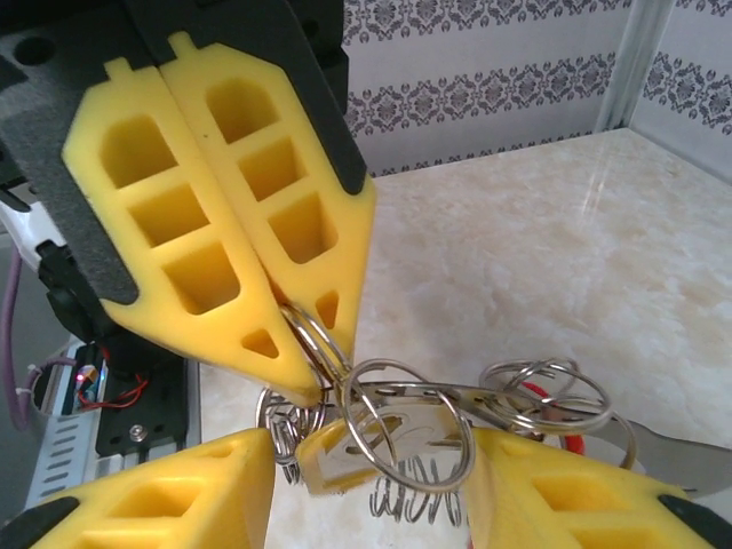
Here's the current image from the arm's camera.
> Tell me the distance from the viewpoint to the spot at pixel x=361, y=507.
approx. 12.7 inches
> how far behind the spot at pixel x=167, y=333, depth-wise, is the spot at pixel x=427, y=26?
approx. 21.4 inches
> Which one is closer to the lens, the spot at pixel x=641, y=168 or the spot at pixel x=523, y=443, in this image?
the spot at pixel x=523, y=443
> Check whether the distance from the camera to the spot at pixel x=601, y=178 exceeds 56 inches.
no
> Report the depth value at the spot at pixel x=442, y=238.
approx. 21.7 inches
> Measure the spot at pixel x=442, y=238 to the spot at pixel x=427, y=26, straight line.
approx. 12.2 inches
> Estimate the distance that separates the spot at pixel x=167, y=333 and the spot at pixel x=641, y=168.
approx. 28.9 inches
